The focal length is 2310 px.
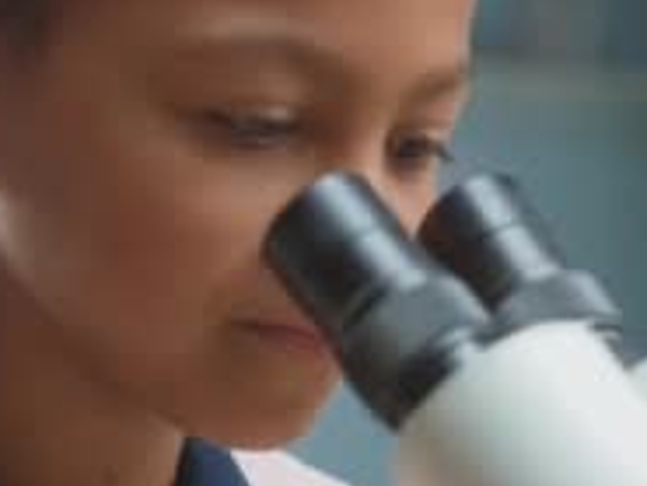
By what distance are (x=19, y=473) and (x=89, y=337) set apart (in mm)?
96

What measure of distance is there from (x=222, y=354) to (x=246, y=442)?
0.04m

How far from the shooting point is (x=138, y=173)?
2.33ft

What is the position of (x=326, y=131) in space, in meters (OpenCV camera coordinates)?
(0.00, -0.03, 0.70)

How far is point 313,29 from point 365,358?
0.49 ft

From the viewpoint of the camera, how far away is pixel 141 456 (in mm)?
858

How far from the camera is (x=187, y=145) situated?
71cm

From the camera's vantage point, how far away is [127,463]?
33.7 inches

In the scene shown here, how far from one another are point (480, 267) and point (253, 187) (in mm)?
106

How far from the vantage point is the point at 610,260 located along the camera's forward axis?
4.83m

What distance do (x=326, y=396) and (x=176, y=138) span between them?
0.34 feet

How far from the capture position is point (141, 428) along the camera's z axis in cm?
85

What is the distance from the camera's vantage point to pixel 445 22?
2.38 feet

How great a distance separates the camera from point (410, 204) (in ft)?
2.42

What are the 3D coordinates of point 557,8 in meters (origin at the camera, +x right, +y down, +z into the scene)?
(0.48, -0.48, 4.76)

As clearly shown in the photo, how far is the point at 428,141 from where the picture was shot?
745mm

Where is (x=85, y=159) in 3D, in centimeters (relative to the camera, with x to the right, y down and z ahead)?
(-7, -3, 73)
